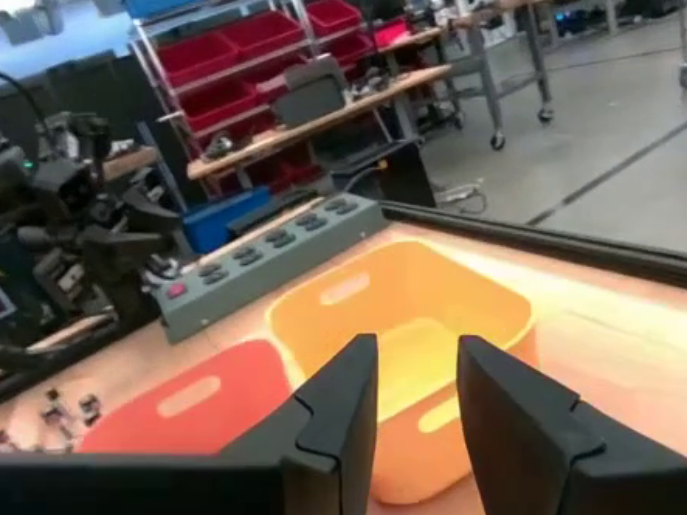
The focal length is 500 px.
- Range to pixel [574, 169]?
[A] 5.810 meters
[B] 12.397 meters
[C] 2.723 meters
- [C]
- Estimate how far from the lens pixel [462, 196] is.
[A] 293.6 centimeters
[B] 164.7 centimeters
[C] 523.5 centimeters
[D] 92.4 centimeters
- [A]
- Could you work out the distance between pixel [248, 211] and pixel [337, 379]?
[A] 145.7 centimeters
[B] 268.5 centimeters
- [B]
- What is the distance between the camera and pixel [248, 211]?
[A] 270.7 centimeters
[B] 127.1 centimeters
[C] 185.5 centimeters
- [A]
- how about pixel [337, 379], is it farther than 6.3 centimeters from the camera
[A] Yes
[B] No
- [A]
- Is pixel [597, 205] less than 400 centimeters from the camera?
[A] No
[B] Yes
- [B]
